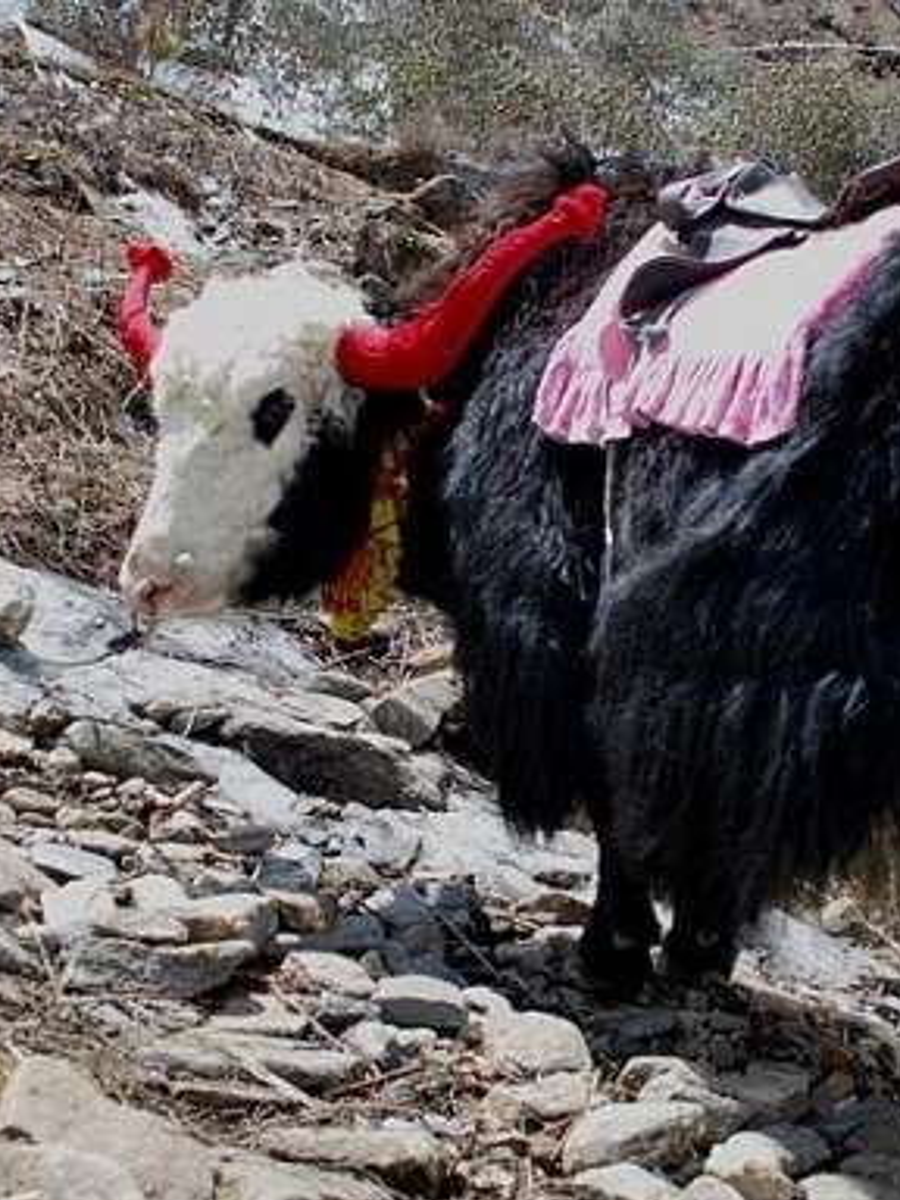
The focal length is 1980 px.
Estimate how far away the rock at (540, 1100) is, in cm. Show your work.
Edge pixels: (484, 1103), (596, 1093)
True size ≈ 14.3 cm
Size in the image = √((596 - 484)² + (1103 - 1093)²) = 112 px
Depth = focal length · true size / size in the image = 1980 · 14.3 / 112 = 252.8 cm
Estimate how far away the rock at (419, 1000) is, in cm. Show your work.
Edge pixels: (370, 997), (467, 1010)
True size ≈ 13.4 cm
Size in the image = √((467 - 370)² + (1010 - 997)²) = 98 px
Depth = focal length · true size / size in the image = 1980 · 13.4 / 98 = 270.7 cm
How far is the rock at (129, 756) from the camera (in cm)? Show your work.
Edge pixels: (63, 736), (211, 775)
True size ≈ 26.2 cm
Size in the image = √((211 - 63)² + (775 - 736)²) = 153 px
Depth = focal length · true size / size in the image = 1980 · 26.2 / 153 = 339.1 cm
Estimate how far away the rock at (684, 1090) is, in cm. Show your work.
Edge pixels: (624, 1065), (745, 1118)
True size ≈ 17.4 cm
Size in the image = √((745 - 624)² + (1118 - 1065)²) = 132 px
Depth = focal length · true size / size in the image = 1980 · 17.4 / 132 = 261.0 cm
